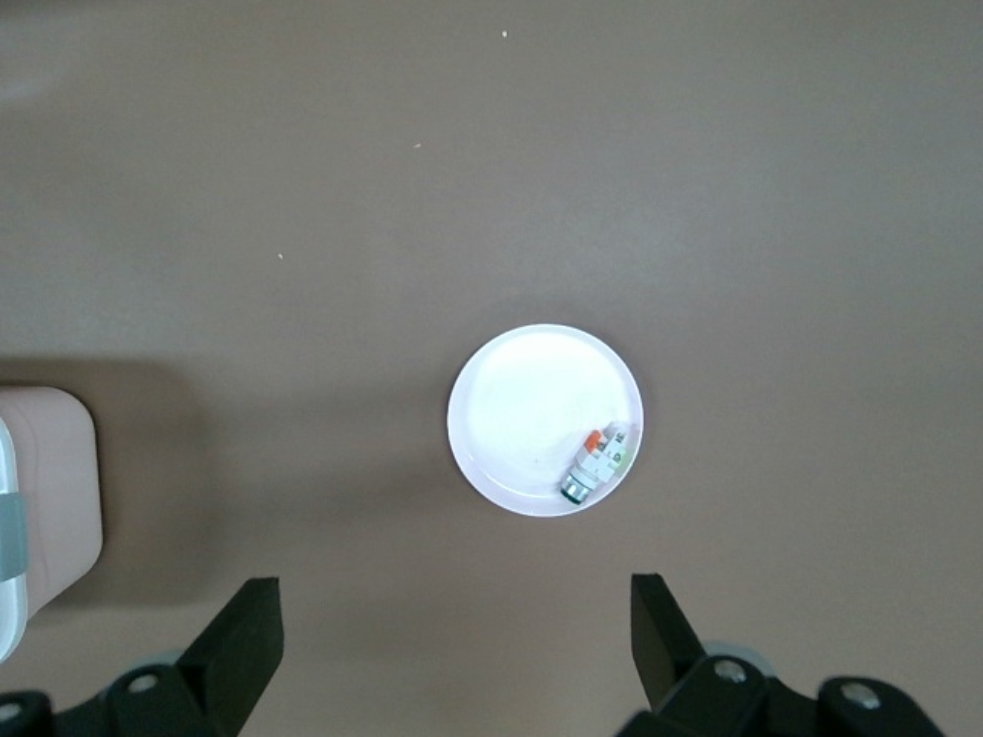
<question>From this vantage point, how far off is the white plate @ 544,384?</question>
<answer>Approximately 57.1 centimetres.</answer>
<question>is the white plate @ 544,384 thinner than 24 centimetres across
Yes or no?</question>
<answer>Yes.</answer>
